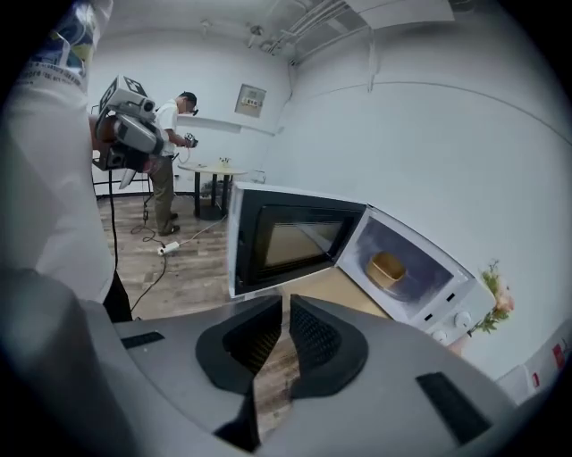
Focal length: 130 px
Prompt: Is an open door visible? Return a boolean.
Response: True

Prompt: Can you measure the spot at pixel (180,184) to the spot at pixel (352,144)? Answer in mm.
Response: 2807 mm.

